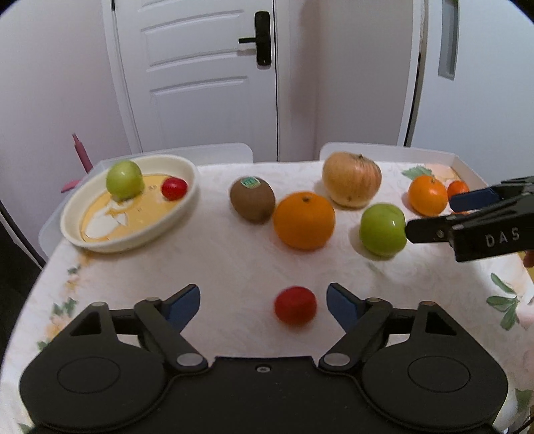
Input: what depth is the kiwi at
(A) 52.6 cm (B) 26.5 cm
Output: (B) 26.5 cm
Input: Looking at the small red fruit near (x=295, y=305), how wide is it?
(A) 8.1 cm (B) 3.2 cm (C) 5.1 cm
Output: (B) 3.2 cm
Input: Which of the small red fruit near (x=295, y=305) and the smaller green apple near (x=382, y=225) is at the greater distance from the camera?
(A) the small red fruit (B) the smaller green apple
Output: (B) the smaller green apple
